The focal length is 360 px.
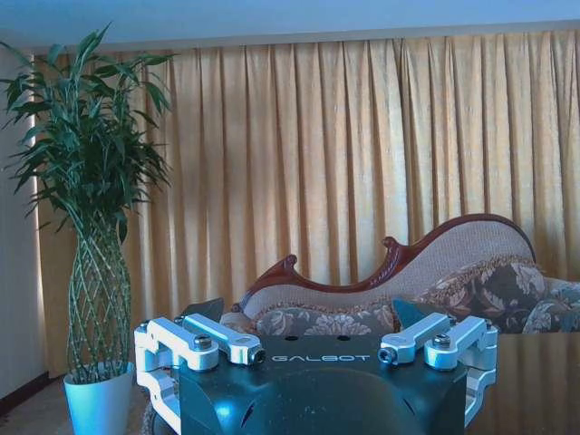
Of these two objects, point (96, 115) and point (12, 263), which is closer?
point (96, 115)

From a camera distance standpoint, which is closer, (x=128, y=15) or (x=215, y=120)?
(x=128, y=15)

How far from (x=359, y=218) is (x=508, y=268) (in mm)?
1031

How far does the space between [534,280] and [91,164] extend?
2.223m

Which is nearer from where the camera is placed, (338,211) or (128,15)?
(128,15)

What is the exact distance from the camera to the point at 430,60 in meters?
2.551

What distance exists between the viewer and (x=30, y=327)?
2.419m

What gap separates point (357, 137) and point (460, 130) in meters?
0.754

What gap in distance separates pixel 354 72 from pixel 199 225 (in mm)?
1554

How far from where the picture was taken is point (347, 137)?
8.310ft

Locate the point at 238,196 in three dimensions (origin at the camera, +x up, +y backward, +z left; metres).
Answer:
(0.187, -2.555, 0.377)

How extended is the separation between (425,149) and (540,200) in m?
0.925

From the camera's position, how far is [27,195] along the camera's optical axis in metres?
2.433

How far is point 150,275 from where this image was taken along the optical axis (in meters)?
2.538

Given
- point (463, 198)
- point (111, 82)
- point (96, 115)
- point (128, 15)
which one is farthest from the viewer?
point (463, 198)

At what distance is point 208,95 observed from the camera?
8.352 ft

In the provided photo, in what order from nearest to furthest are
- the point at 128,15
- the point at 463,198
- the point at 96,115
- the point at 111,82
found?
1. the point at 96,115
2. the point at 128,15
3. the point at 111,82
4. the point at 463,198

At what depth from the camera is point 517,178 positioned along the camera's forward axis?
255.0 centimetres

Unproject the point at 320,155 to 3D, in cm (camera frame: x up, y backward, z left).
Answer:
(47.6, -254.0, -20.4)

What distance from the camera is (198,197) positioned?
100.67 inches

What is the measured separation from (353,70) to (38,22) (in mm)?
1951

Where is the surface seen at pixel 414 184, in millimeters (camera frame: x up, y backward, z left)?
(273, -2559, -882)

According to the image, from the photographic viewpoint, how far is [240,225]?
256.0 centimetres
